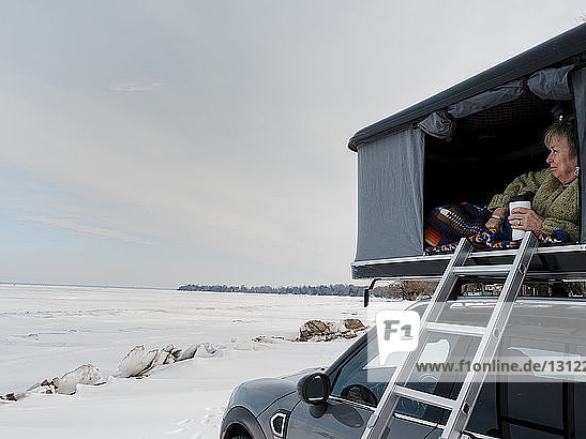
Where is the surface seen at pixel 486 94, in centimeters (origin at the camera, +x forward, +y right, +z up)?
(279, 109, 70)

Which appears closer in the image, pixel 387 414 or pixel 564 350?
pixel 564 350

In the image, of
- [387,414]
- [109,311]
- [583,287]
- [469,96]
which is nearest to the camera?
[387,414]

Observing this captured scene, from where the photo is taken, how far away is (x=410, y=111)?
3.26 meters

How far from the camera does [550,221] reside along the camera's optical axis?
2550 millimetres

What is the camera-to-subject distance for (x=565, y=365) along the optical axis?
1996mm

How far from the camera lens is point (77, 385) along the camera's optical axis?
7.87 meters

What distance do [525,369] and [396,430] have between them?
67cm

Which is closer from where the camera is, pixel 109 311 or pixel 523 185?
pixel 523 185

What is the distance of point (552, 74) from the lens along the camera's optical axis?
2428 mm

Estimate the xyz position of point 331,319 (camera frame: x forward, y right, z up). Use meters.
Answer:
(25.58, 1.97, -5.11)

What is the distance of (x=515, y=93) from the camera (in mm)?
2678

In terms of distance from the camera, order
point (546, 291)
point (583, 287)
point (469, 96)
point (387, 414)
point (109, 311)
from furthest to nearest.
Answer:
point (109, 311) → point (583, 287) → point (546, 291) → point (469, 96) → point (387, 414)

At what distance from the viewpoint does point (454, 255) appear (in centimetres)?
275

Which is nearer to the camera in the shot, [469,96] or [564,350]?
[564,350]

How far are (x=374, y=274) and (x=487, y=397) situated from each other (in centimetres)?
142

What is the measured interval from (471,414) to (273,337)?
1421cm

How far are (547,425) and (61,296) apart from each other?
6427 cm

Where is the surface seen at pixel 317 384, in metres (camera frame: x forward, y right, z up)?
(2.95, 0.15, -0.97)

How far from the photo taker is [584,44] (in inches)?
88.7

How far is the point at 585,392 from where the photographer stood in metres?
1.86

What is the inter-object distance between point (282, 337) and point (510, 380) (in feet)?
47.1

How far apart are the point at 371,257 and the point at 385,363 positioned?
0.84 m
